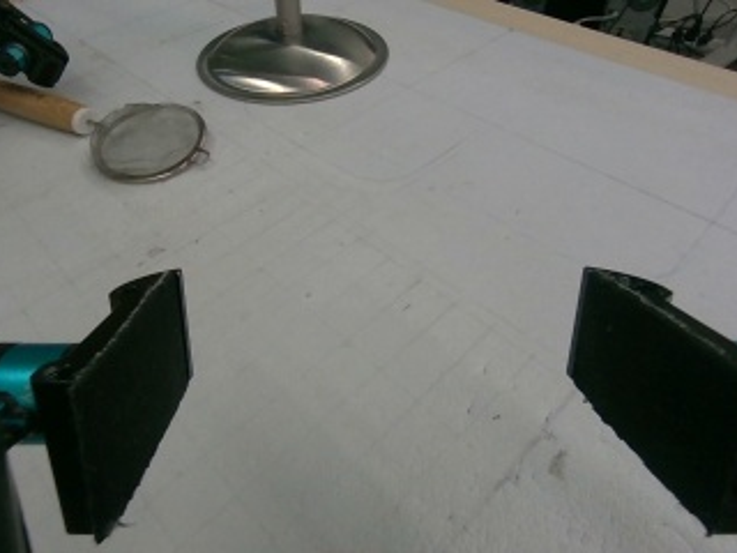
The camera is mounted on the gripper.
> Estimate, in the real 3D scene, the distance from the surface at <708, 365> to the surface at <272, 104>. Give it in cm. Tell me briefly.
About 31.6 centimetres apart.
> Estimate, in the real 3D scene, the distance from the surface at <206, 31> to the surface at <360, 466>. Give it in cm. Tell me briefly.
About 39.7 centimetres apart.
> Estimate, in the real 3D scene, the distance from the surface at <491, 305> to the surface at <5, 88>. Give it in cm. Tell me briefly.
About 34.5 centimetres apart.
> How far back from the lens is the surface at <206, 31>? Give it in cm. Tell me briefly.
Maybe 42.1 centimetres.
> Depth of the surface at <272, 104> from the viewer? Give it in cm. Tell me briefly.
Close to 33.8 centimetres.
> Quick one: depth of the surface at <708, 365>? Give it in cm. Tell me briefly.
It's about 7.3 centimetres away.
> distance from camera to the surface at <491, 305>? Give it in cm. Tell me briefly.
About 22.5 centimetres from the camera.
